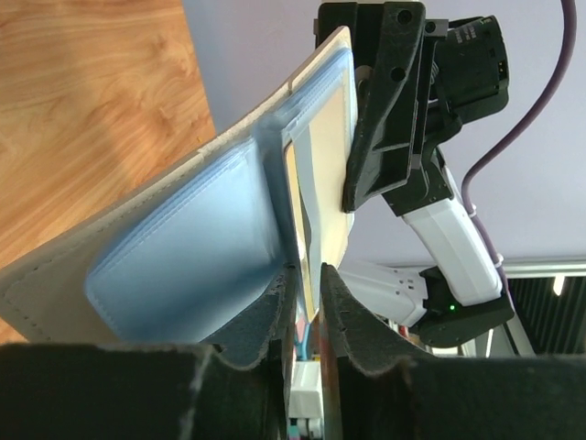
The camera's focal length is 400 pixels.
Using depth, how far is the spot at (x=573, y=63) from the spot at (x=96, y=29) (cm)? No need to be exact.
about 66 cm
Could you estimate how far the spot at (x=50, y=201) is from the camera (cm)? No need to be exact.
about 34 cm
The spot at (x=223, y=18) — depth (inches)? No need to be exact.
about 25 in
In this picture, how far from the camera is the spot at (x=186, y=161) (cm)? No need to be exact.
about 10 cm
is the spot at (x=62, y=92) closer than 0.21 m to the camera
no
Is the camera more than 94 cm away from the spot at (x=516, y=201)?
no
